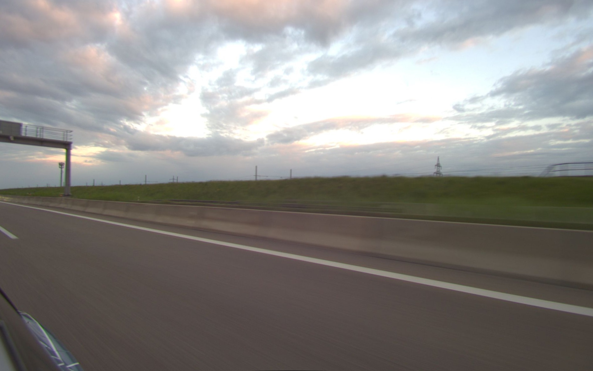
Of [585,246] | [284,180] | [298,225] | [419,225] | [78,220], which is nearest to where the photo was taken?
[585,246]

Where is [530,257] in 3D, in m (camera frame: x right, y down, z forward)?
(3.88, 1.16, 5.01)

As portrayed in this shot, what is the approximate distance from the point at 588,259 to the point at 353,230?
3966 millimetres

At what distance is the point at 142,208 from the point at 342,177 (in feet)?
91.1

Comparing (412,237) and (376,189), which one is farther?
(376,189)

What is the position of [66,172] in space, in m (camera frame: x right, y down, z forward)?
(-20.40, -1.06, 27.92)

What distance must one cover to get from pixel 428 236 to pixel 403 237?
0.50m

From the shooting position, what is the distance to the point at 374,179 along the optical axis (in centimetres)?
3460

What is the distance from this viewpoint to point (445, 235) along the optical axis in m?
5.89

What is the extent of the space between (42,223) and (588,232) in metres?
18.7

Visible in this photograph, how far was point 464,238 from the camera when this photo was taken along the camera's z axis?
18.6 ft

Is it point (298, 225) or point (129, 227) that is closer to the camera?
point (298, 225)

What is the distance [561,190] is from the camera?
73.4ft

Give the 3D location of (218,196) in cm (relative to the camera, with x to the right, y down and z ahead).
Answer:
(-1164, 185, 4875)

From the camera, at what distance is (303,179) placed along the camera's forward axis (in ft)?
138

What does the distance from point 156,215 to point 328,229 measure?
30.6ft

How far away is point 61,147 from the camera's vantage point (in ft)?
90.9

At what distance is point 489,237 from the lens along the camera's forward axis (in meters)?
5.43

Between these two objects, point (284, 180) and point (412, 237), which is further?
point (284, 180)

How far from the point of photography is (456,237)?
578 centimetres

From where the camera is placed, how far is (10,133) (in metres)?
25.6

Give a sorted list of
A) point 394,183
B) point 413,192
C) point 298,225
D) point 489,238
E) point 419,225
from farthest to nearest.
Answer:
point 394,183, point 413,192, point 298,225, point 419,225, point 489,238

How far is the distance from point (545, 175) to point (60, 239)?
3116cm
